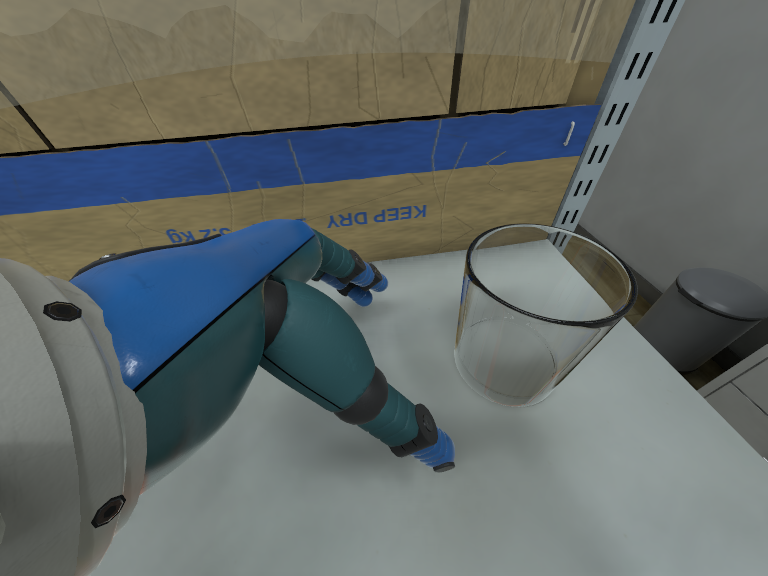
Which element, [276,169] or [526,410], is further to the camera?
[276,169]

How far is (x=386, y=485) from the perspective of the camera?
16.0 cm

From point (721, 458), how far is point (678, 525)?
0.174 feet

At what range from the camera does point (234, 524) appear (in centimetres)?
15.1

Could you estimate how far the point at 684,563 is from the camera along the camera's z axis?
13.3cm

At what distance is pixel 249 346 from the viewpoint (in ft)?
0.227

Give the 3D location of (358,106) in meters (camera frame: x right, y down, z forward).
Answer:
(-0.018, -0.130, 0.207)

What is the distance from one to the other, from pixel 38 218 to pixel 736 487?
1.610 feet

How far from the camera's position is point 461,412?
0.187 meters

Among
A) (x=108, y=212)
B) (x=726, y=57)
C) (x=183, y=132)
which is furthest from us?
(x=726, y=57)

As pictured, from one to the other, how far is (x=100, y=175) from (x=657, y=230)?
1.907 metres

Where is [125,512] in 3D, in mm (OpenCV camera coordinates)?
(-44, 38, 49)

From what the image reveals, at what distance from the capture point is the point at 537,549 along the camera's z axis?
13.9cm

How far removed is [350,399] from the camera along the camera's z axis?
0.310ft

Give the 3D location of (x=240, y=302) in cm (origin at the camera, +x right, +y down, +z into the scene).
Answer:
(-3.4, 0.3, 6.8)

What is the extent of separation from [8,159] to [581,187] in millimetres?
459

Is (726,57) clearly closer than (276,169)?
No

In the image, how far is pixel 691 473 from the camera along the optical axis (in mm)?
158

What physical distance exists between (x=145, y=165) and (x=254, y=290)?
0.708 feet

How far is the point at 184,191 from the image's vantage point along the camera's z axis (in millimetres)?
227

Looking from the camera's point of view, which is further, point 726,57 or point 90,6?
point 726,57

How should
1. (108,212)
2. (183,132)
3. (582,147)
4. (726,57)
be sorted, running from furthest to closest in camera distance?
(726,57) → (582,147) → (108,212) → (183,132)

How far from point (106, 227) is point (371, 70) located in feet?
0.804
